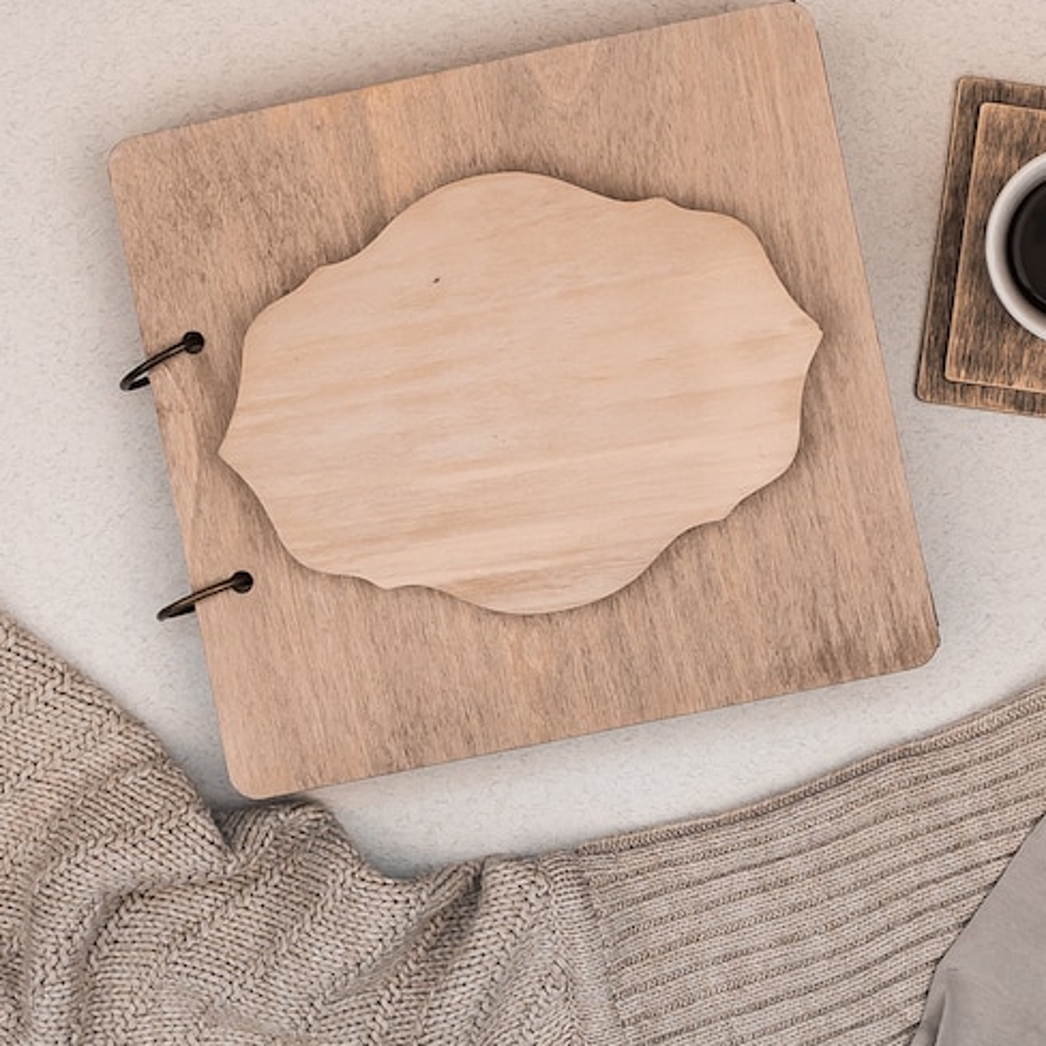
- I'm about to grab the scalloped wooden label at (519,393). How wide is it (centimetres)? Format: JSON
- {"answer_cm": 21.4}
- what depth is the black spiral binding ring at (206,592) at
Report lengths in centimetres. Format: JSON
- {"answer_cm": 72.1}
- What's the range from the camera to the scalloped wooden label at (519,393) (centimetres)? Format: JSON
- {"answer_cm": 70.7}
